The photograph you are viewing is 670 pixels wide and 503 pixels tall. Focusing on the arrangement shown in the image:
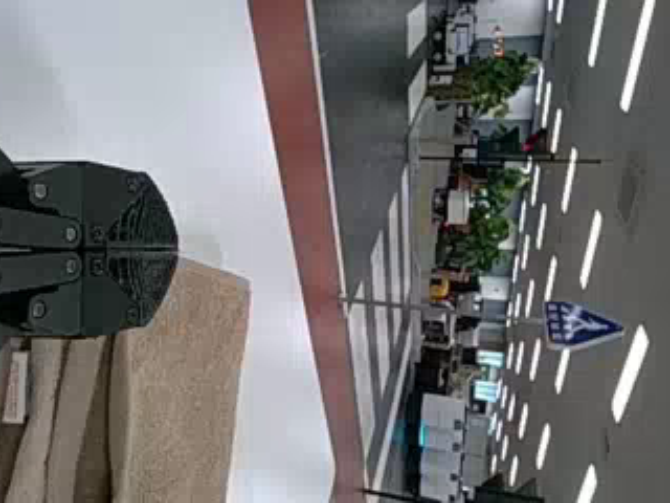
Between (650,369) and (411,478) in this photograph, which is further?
(411,478)

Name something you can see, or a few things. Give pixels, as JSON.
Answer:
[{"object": "small white tag", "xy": [15, 384]}]

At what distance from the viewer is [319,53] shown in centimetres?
309.8

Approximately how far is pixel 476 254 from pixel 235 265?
10264 millimetres

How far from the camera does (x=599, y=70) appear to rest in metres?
6.802

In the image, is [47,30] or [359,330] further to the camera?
[359,330]

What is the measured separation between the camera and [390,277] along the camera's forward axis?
5.902 metres

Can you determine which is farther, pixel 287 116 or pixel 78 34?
pixel 287 116

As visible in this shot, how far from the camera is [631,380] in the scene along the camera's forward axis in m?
4.582

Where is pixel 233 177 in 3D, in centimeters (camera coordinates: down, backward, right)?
(-6.7, -40.4, -9.1)

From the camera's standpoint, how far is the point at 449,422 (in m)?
8.011

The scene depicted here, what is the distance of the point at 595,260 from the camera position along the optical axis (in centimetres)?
621.0

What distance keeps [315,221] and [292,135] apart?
74.9 centimetres

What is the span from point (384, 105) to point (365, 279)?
1933 millimetres

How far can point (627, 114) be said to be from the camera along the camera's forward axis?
17.893 ft

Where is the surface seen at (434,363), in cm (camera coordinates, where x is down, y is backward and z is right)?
(215.6, -876.1, 190.8)

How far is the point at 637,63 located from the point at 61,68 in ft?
21.005

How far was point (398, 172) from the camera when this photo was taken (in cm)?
601.4
